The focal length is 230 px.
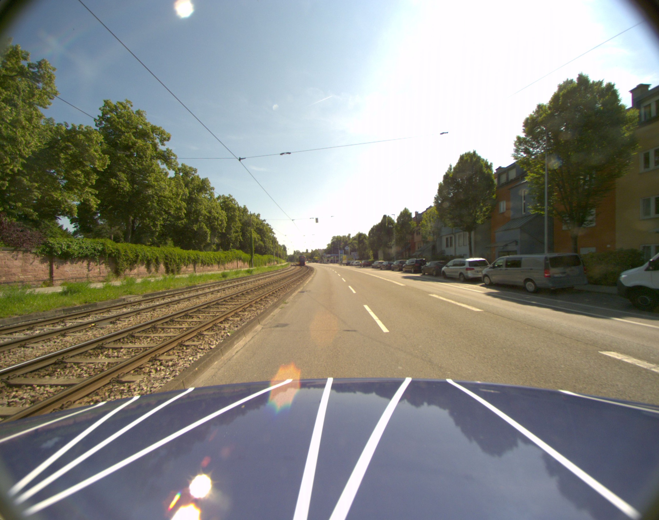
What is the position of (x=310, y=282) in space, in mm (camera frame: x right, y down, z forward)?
(-1554, 1554, 18002)

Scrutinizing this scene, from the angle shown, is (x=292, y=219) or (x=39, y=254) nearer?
(x=39, y=254)

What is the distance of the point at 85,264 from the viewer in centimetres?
1505

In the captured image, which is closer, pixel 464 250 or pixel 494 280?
pixel 494 280

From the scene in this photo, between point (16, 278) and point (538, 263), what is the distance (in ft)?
84.6

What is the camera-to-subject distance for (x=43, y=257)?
12601 millimetres

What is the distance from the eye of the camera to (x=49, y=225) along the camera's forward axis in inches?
1677

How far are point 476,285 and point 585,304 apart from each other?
6586mm

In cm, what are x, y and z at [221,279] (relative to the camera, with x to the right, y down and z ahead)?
(-865, 136, 1836)

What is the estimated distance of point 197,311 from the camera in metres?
7.71

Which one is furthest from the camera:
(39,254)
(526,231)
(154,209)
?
(154,209)

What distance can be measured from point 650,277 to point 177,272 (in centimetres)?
3104

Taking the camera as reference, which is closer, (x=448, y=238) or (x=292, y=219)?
(x=292, y=219)

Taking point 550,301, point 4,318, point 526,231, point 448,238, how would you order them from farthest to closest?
1. point 448,238
2. point 526,231
3. point 550,301
4. point 4,318

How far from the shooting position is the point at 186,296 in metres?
11.7

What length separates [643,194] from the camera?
13.3 meters

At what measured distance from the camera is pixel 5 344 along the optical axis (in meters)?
5.09

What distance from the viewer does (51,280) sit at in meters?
13.1

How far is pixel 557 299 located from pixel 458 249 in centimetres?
2303

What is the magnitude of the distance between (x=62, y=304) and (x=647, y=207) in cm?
2810

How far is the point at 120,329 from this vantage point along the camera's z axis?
5969mm

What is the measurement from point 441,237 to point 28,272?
134 feet

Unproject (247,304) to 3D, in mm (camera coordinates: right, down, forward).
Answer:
(-3356, 1698, 9317)
